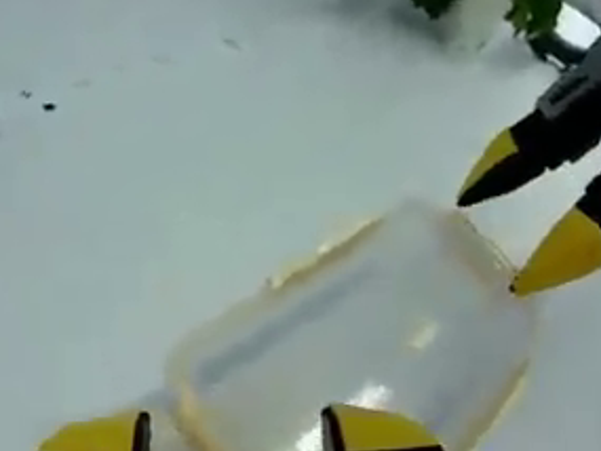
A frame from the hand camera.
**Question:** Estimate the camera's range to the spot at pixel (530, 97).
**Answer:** 57 cm.

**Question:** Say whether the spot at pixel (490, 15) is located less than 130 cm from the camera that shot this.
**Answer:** Yes.

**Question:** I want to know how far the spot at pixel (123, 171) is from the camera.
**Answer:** 30 cm.

